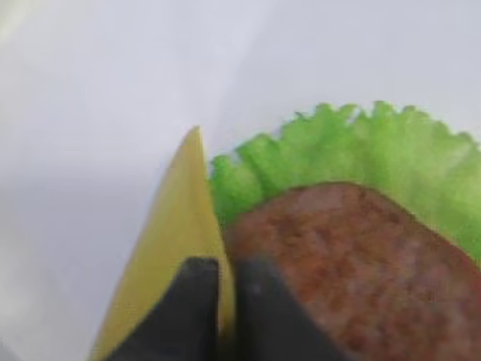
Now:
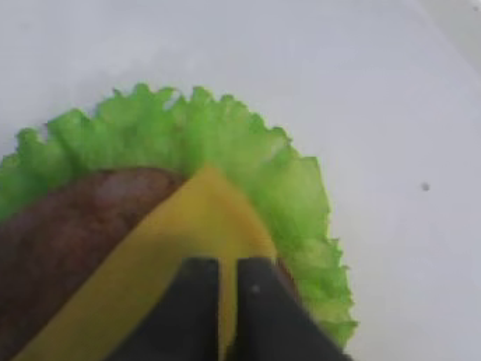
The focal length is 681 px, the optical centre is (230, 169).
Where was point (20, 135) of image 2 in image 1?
[214, 161]
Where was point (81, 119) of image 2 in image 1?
[268, 142]
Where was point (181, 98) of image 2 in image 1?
[361, 114]
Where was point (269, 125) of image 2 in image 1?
[454, 131]
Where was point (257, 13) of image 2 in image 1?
[427, 24]
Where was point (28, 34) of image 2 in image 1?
[211, 69]
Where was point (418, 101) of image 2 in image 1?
out of view
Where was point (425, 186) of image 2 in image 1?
out of view
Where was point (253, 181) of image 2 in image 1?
[441, 187]
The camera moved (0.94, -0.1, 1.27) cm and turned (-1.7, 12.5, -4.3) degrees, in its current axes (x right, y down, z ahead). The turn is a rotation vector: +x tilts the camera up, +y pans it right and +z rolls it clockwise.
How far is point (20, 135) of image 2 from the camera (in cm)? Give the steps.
In image 1: (214, 161)
Lens distortion: small
Corrected for the turn = (214, 161) rotated by (1.7, -12.5, 4.3) degrees = (64, 133)
Disparity in x = 64 - 20 = 44 px
Pixels from centre = 64 - 230 = -166 px
Depth = (focal length * move right - pixels from centre * move ahead) / disparity = (681 * 0.94 - (-166) * 1.27) / 44 = (640.14 - (-210.82)) / 44 = 850.96 / 44 = 19.3 cm
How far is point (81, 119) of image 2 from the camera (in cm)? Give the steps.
In image 1: (268, 142)
Lens distortion: small
Corrected for the turn = (268, 142) rotated by (1.7, -12.5, 4.3) degrees = (121, 119)
Disparity in x = 121 - 81 = 40 px
Pixels from centre = 121 - 230 = -109 px
Depth = (focal length * move right - pixels from centre * move ahead) / disparity = (681 * 0.94 - (-109) * 1.27) / 40 = (640.14 - (-138.43)) / 40 = 778.57 / 40 = 19.5 cm
